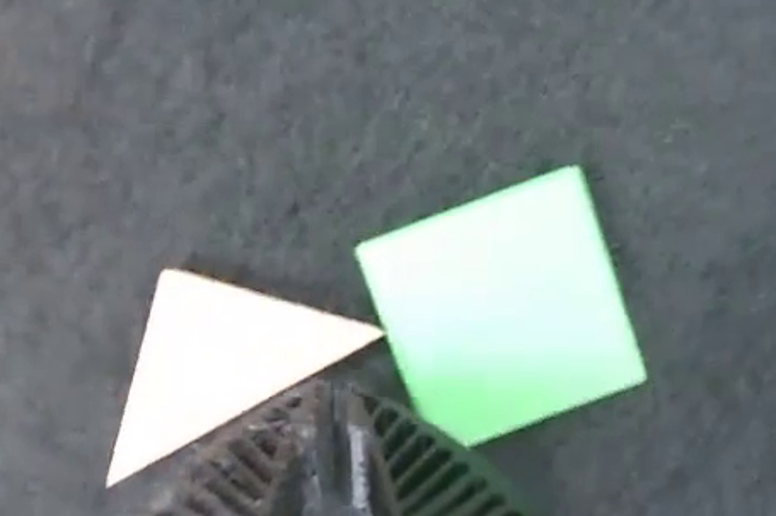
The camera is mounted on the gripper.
Q: Suppose a toss meant for the tan triangle hit the green square instead. Did it go wide to the right or left of the target, as seen by the camera?
A: right
Q: Which way does the tan triangle slide in the picture if it's pulled toward the green square, right or left?
A: right
